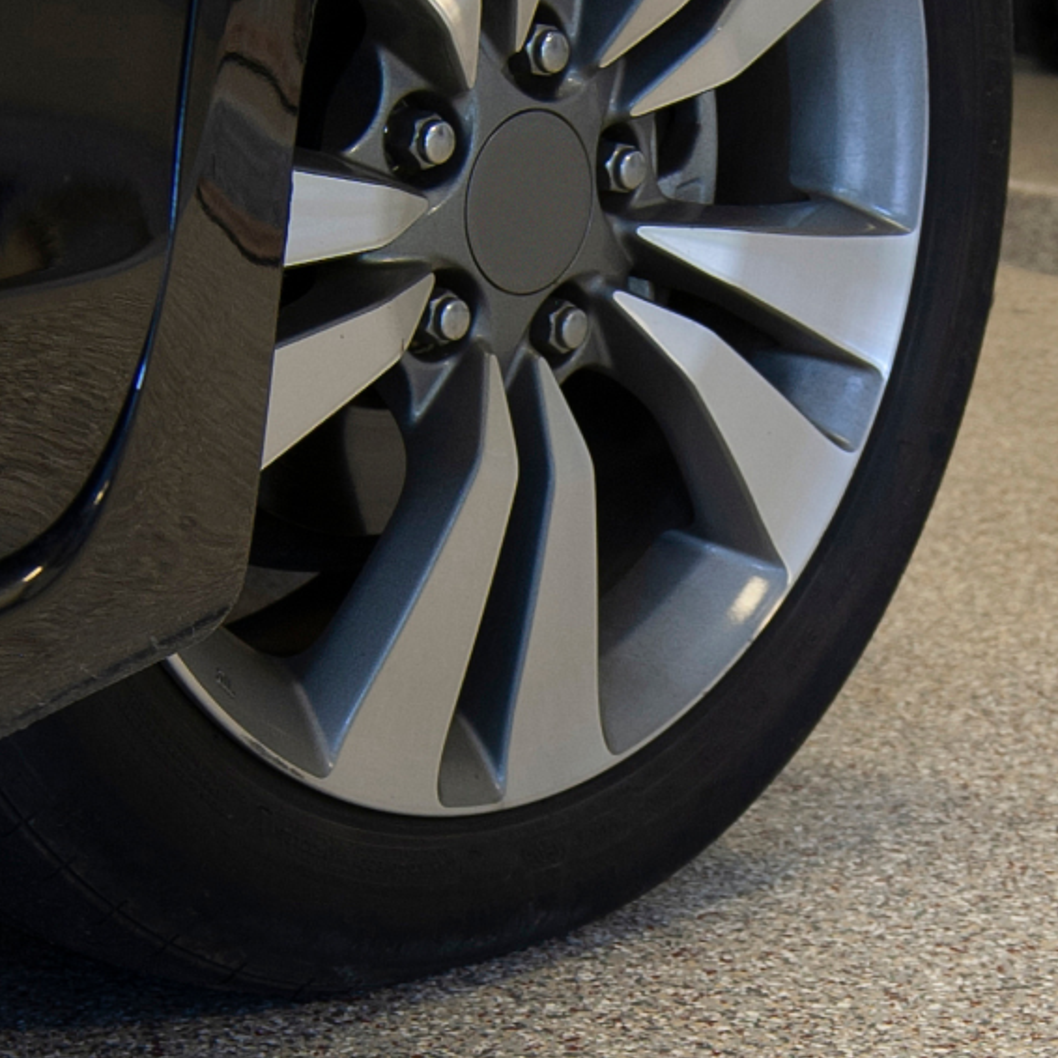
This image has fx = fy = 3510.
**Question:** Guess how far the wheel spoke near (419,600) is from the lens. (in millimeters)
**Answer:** Depth: 1297 mm.

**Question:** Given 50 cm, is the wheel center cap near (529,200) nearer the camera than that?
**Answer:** no

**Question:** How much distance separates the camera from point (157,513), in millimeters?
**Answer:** Roughly 1093 mm from the viewpoint.

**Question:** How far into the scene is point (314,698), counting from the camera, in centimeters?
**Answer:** Depth: 128.8 cm.

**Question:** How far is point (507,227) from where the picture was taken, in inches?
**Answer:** Approximately 51.3 in.

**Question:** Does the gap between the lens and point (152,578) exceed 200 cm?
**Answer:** no

